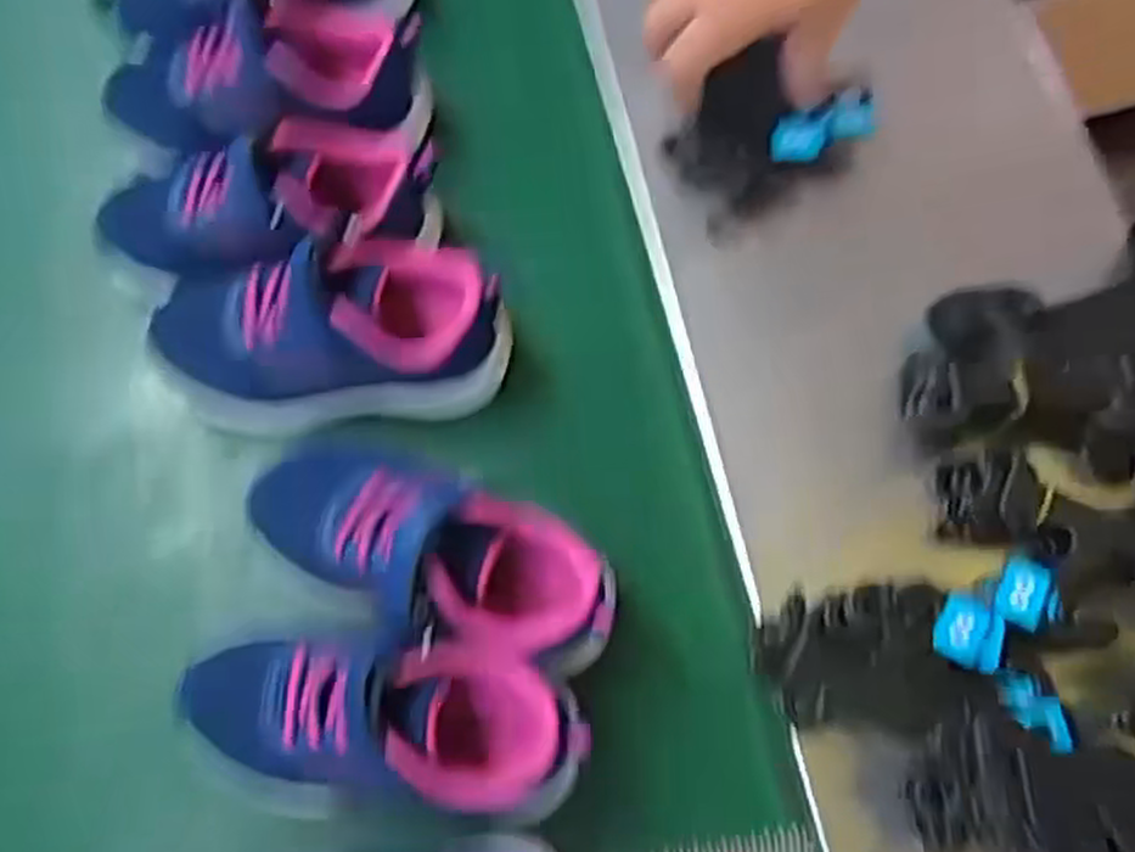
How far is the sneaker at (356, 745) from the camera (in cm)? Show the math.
Opposite edges: (181, 718), (591, 734)
True span parallel to the image plane ≈ 17.0 cm
Apparent span = √((591 - 181)² + (734 - 718)²) = 410 px
Focal length ≈ 930 px
Depth = focal length · true span / apparent span = 930 · 17.0 / 410 = 38.6 cm
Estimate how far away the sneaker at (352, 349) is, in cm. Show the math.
Opposite edges: (149, 347), (508, 315)
True span parallel to the image plane ≈ 17.2 cm
Apparent span = √((508 - 149)² + (347 - 315)²) = 360 px
Depth = focal length · true span / apparent span = 930 · 17.2 / 360 = 44.4 cm
